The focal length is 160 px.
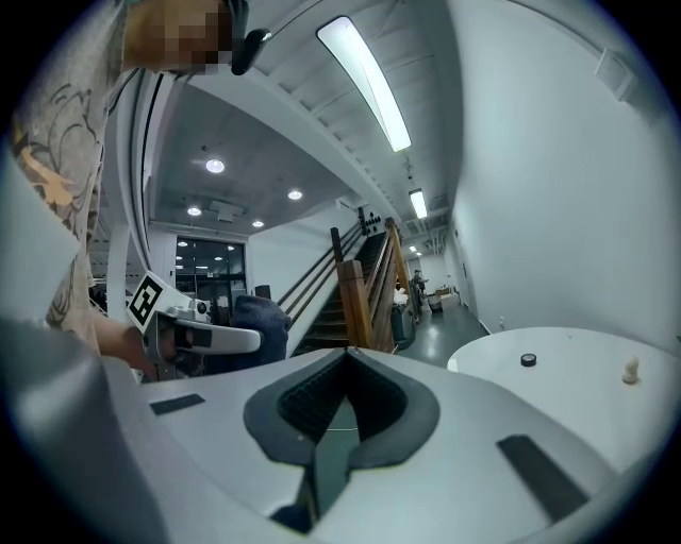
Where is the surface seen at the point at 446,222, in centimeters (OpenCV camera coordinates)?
(253.8, -120.3, 365.6)

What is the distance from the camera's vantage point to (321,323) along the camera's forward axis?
2437 mm

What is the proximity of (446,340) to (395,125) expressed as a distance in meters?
2.728

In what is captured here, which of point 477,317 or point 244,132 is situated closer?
point 244,132

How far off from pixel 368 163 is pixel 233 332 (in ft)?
7.502

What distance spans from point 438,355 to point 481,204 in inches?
71.42

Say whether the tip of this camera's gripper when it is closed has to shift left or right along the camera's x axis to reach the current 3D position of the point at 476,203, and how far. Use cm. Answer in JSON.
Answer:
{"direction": "right", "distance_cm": 141.6}

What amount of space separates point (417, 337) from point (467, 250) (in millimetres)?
1750

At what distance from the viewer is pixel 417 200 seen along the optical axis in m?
2.295

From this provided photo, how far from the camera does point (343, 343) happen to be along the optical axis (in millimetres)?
1934

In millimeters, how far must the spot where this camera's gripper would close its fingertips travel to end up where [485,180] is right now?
1661

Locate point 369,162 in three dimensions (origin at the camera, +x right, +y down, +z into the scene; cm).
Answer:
(29.9, -139.1, 185.0)

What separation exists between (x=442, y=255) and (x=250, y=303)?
5163mm

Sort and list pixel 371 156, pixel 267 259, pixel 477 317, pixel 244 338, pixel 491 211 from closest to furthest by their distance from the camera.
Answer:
pixel 244 338
pixel 491 211
pixel 371 156
pixel 267 259
pixel 477 317

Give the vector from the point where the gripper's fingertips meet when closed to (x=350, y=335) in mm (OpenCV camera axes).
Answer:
(40, 461, 1110)

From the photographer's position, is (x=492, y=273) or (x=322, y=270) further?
(x=322, y=270)

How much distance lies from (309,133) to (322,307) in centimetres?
255.4

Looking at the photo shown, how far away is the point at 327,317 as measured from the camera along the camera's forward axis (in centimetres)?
259.9

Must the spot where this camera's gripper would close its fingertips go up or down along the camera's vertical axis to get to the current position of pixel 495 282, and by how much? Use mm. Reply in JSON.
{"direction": "down", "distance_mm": 80}

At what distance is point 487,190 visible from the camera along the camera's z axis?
40.28 inches

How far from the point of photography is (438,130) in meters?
1.352

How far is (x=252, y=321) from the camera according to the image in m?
0.163

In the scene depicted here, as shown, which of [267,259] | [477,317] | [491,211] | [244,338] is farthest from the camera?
[477,317]

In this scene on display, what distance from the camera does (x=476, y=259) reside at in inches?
79.24

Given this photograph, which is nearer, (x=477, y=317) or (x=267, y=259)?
(x=267, y=259)

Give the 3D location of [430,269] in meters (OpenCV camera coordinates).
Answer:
(2.512, -0.013, 4.533)

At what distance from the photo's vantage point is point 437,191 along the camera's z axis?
8.858 feet
